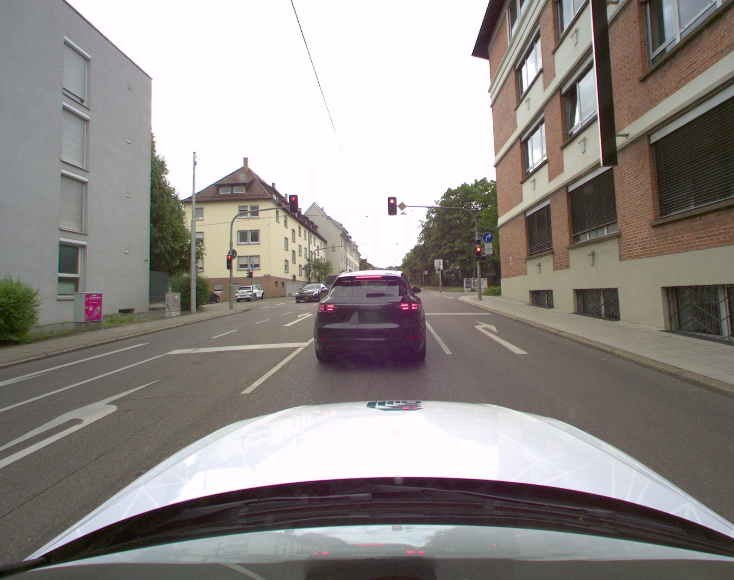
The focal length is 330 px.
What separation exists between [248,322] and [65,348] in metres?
5.45

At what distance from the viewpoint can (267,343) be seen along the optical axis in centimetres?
837

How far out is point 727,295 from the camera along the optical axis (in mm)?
6210

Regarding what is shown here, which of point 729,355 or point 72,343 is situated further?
point 72,343

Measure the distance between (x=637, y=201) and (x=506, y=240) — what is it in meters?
9.97

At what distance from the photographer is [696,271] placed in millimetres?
6575

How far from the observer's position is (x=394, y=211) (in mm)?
19191

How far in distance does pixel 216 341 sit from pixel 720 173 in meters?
12.0

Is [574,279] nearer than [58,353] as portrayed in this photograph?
No

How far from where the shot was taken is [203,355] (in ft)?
24.5

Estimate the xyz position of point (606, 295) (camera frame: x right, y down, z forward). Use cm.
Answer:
(752, 17, 1000)

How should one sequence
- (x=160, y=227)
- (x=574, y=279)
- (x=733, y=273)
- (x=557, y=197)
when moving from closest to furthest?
(x=733, y=273), (x=574, y=279), (x=557, y=197), (x=160, y=227)

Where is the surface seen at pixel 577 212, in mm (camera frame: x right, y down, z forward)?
(7500, -2715, 11252)

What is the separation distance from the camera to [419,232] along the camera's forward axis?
6001 cm

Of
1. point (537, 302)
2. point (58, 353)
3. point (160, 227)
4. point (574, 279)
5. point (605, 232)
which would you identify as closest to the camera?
point (58, 353)

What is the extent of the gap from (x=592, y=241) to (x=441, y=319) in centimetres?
543

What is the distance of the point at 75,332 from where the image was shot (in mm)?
11760

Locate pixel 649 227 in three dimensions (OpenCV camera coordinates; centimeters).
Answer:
(707, -153, 781)

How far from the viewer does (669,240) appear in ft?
23.8

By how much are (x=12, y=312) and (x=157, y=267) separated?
11.8m

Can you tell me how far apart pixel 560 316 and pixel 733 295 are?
4.75 m

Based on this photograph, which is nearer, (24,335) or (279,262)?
(24,335)

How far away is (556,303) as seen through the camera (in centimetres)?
1276
